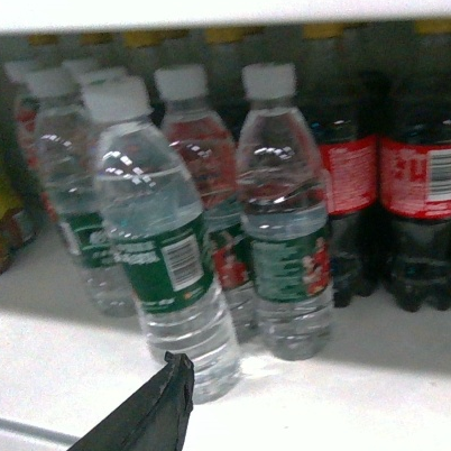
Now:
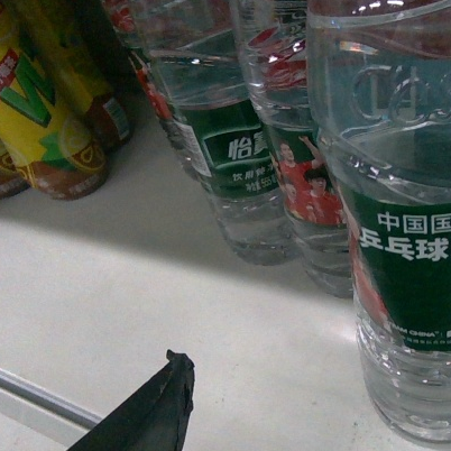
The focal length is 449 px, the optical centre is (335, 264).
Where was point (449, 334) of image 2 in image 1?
[161, 303]
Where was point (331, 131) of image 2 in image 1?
[105, 216]
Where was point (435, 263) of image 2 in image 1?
[143, 264]
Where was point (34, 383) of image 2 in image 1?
out of view
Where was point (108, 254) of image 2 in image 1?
[0, 316]
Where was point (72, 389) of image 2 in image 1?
out of view
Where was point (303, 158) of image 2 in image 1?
hidden
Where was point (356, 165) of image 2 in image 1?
[111, 227]
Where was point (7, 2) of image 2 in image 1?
out of view
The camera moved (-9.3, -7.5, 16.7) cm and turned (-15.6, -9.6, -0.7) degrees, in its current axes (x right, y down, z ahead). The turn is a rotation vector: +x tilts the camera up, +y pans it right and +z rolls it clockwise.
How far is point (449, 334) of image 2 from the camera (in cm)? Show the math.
Match in image 1: (161, 303)
Lens distortion: small
With the camera's turn undone = (161, 303) rotated by (15.6, 9.6, 0.7) degrees = (242, 179)
Shift in x = 242 - 449 = -207 px
Pixels from centre = 242 - 335 = -93 px
Depth = (focal length * move right - pixels from centre * move ahead) / shift = (449 * (-9.3) - (-93) * 16.7) / (-207) = (-4175.7 - (-1553.1)) / (-207) = -2622.6 / (-207) = 12.7 cm
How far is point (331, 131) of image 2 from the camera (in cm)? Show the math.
Match in image 1: (105, 216)
Lens distortion: small
With the camera's turn undone = (105, 216) rotated by (15.6, 9.6, 0.7) degrees = (183, 91)
Shift in x = 183 - 331 = -148 px
Pixels from centre = 183 - 335 = -152 px
Depth = (focal length * move right - pixels from centre * move ahead) / shift = (449 * (-9.3) - (-152) * 16.7) / (-148) = (-4175.7 - (-2538.4)) / (-148) = -1637.3 / (-148) = 11.1 cm
